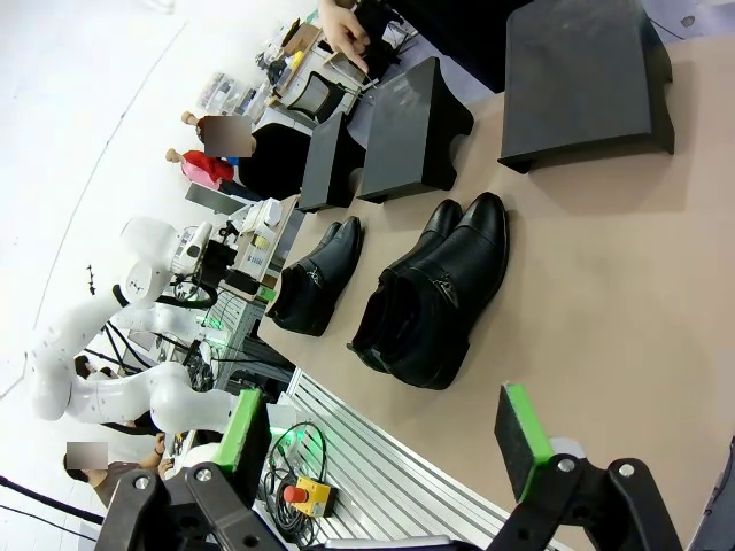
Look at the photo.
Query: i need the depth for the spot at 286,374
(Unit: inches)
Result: 88.9 inches
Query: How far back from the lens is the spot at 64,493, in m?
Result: 3.098 metres
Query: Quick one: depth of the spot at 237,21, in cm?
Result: 533.6 centimetres
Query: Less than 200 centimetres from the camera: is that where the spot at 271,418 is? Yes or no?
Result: Yes
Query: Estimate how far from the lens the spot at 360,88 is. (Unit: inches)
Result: 185.2 inches
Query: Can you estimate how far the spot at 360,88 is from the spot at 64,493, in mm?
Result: 5732 millimetres
